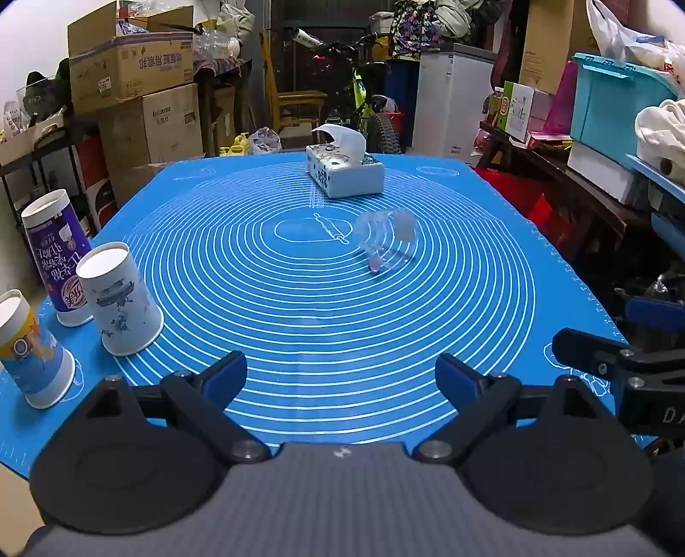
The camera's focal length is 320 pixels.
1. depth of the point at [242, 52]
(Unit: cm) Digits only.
159.6
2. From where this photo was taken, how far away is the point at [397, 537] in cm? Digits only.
3.8
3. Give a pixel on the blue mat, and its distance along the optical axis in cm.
[300, 309], 27.6 cm
